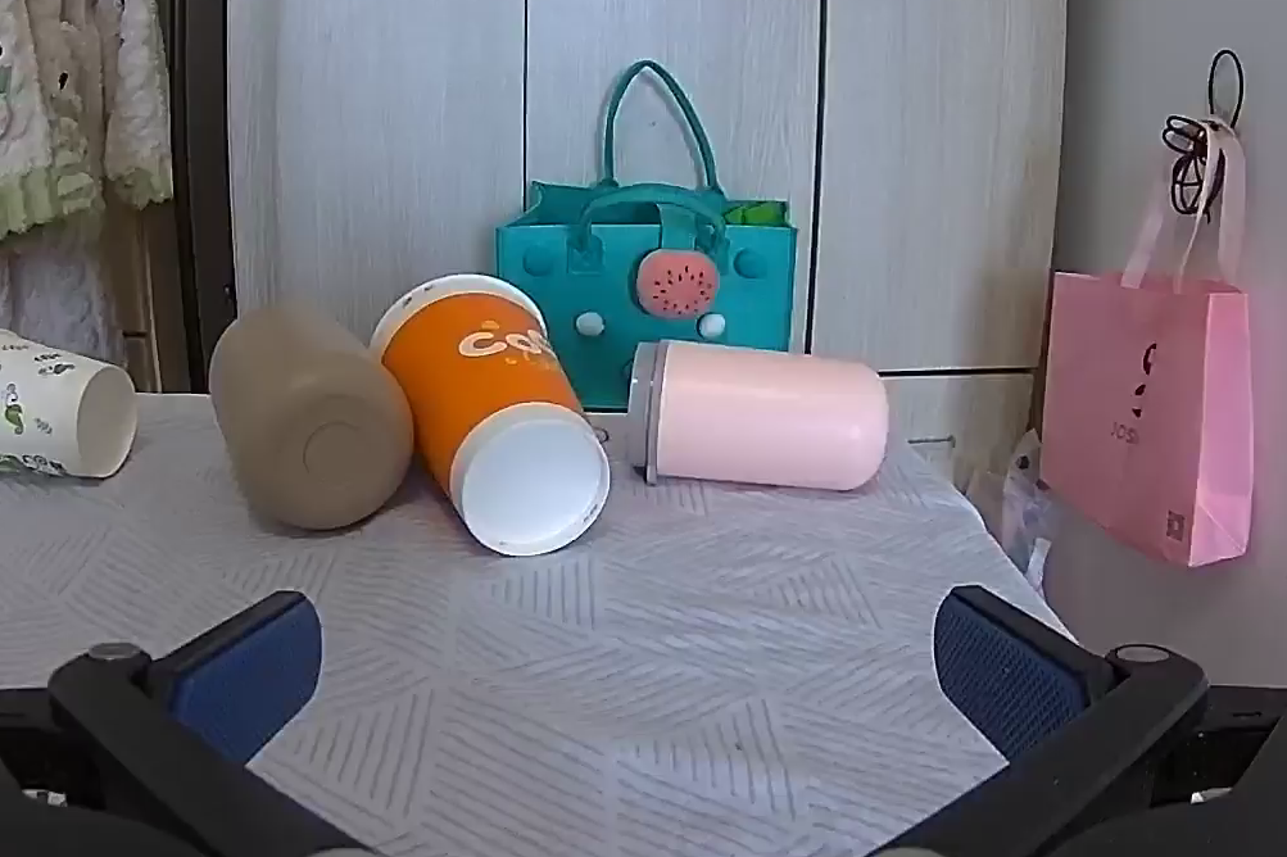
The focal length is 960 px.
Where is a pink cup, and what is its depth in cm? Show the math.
Position in the image: (708, 411)
Edges: (628, 410), (888, 420)
Size in the image = √((888 - 628)² + (420 - 410)²) = 260 px
Real size ≈ 11.4 cm
Depth = focal length · real size / size in the image = 960 · 11.4 / 260 = 42.1 cm
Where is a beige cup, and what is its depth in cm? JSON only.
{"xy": [316, 422], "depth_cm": 34.7}
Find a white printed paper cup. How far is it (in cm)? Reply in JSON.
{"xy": [23, 406], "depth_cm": 36.3}
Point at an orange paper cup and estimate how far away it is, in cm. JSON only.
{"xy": [501, 429], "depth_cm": 34.1}
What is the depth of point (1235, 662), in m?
0.764
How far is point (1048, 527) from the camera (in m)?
1.125
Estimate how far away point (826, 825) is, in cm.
22.4
